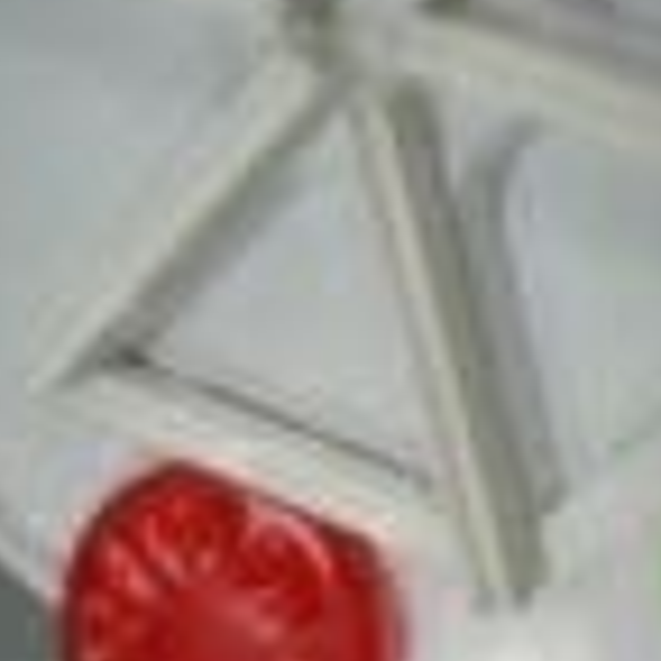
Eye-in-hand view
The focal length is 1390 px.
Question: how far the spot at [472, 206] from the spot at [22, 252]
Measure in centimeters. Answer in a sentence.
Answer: The distance of the spot at [472, 206] from the spot at [22, 252] is about 8.8 centimeters.

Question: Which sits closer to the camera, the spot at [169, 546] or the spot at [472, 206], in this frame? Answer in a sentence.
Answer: Weighing the spot at [169, 546] against the spot at [472, 206] for camera distance, the nearer is the spot at [472, 206].

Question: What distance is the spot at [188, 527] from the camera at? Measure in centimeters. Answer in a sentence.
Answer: Seen from the camera, the spot at [188, 527] lies at a depth of 24.8 centimeters.

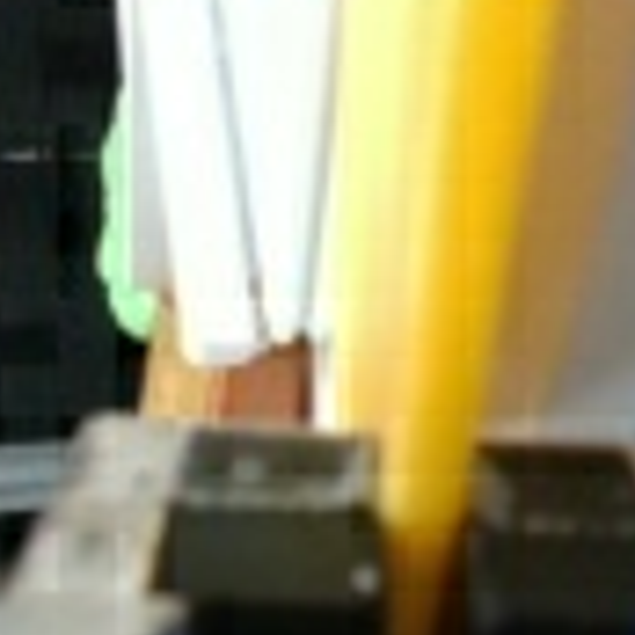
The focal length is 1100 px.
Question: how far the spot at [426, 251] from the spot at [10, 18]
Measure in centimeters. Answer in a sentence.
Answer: The distance of the spot at [426, 251] from the spot at [10, 18] is about 63.0 centimeters.

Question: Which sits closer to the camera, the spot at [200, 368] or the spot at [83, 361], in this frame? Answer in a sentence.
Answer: Weighing the spot at [200, 368] against the spot at [83, 361] for camera distance, the nearer is the spot at [200, 368].

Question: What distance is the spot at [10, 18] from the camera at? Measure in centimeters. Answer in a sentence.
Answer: Seen from the camera, the spot at [10, 18] lies at a depth of 63.6 centimeters.

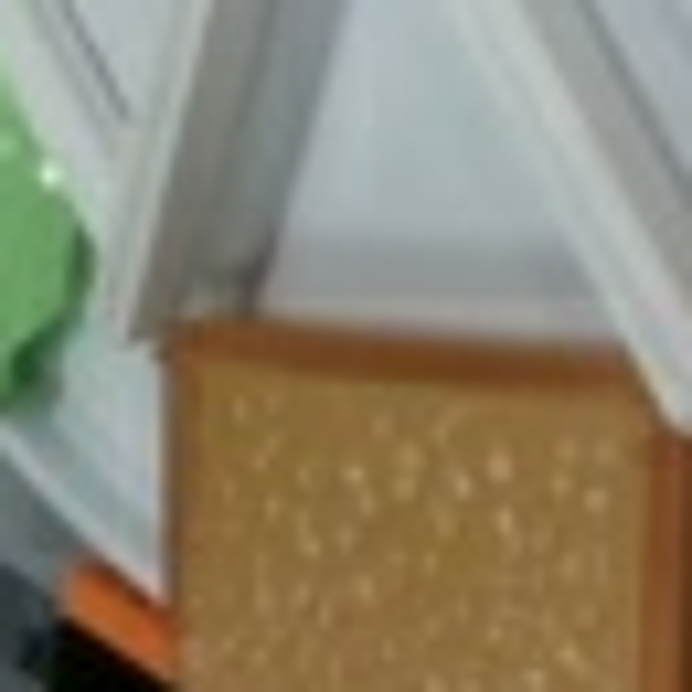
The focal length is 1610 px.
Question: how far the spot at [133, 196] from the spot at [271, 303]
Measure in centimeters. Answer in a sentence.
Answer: The distance of the spot at [133, 196] from the spot at [271, 303] is about 2.6 centimeters.

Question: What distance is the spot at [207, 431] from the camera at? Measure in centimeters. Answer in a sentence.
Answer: Seen from the camera, the spot at [207, 431] lies at a depth of 21.3 centimeters.

